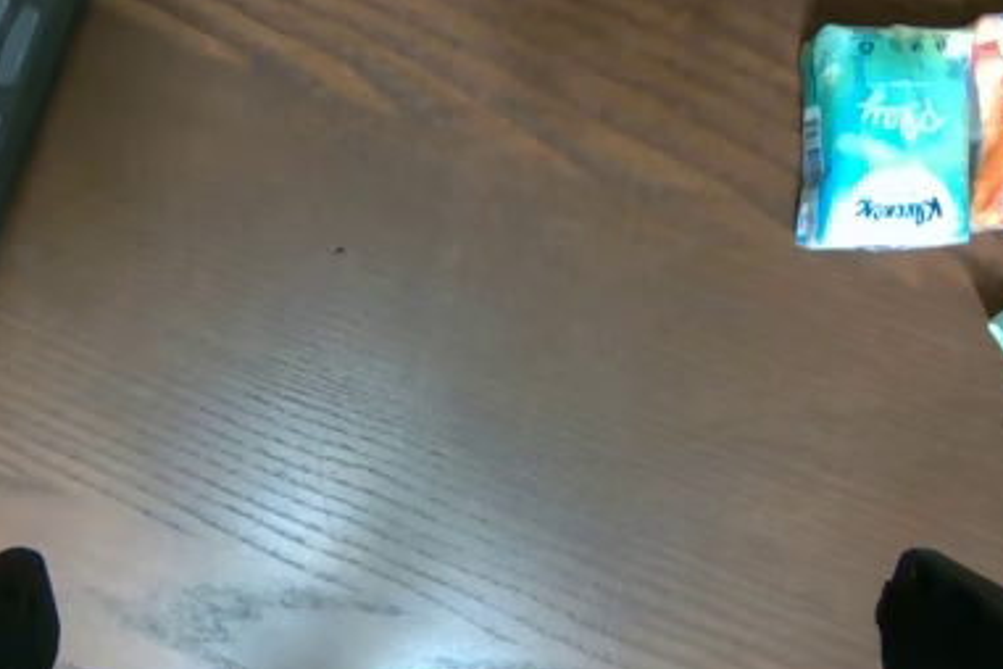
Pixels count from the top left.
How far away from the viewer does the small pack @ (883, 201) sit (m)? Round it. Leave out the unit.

0.29

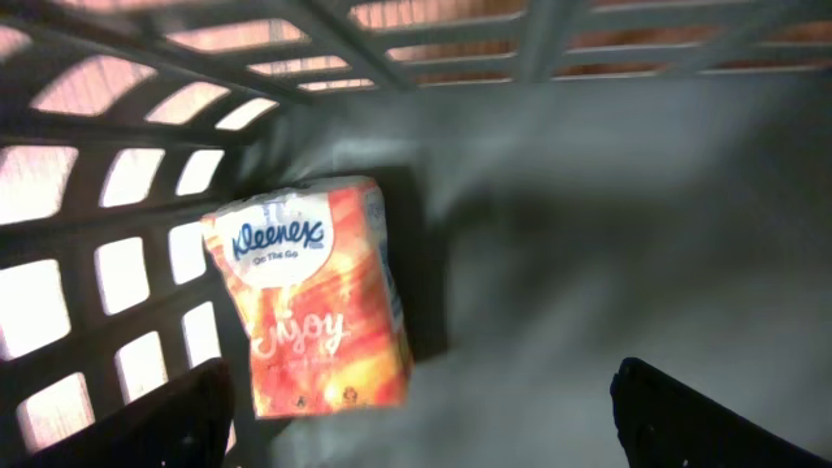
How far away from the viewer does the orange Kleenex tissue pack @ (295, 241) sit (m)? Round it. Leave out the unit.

0.13

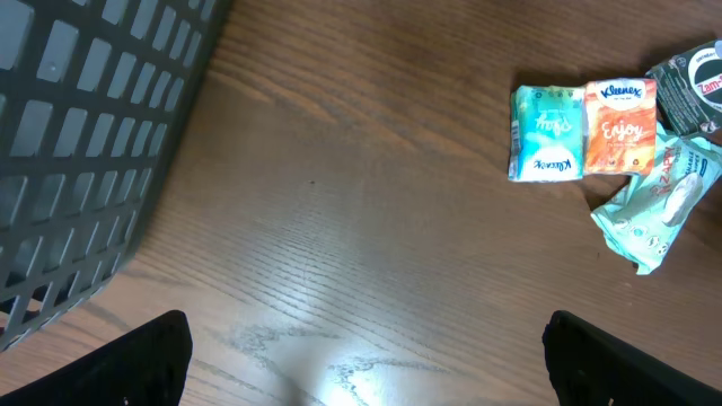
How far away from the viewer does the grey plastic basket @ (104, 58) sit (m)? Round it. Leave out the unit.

0.18

